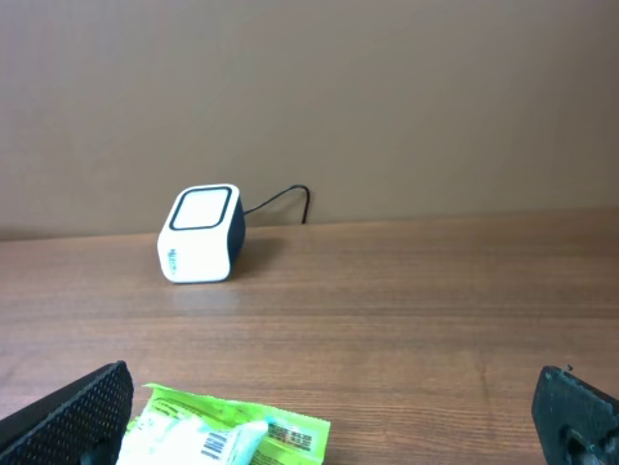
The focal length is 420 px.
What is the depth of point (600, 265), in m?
0.450
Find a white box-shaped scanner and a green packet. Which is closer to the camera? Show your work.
White box-shaped scanner: at (203, 230), depth ~ 50.4 cm
Green packet: at (292, 446), depth ~ 26.5 cm
Comparison: 26.5 < 50.4
Answer: green packet
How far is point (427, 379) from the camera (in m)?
0.335
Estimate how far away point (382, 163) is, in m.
0.592
